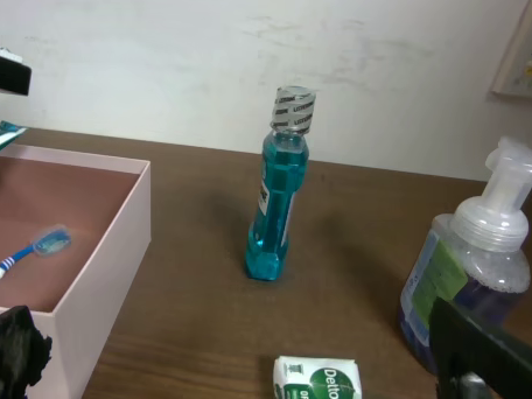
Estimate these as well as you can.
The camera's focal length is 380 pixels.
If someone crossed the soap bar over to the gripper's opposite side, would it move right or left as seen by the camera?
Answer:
left
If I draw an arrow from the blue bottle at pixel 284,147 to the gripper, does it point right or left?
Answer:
left
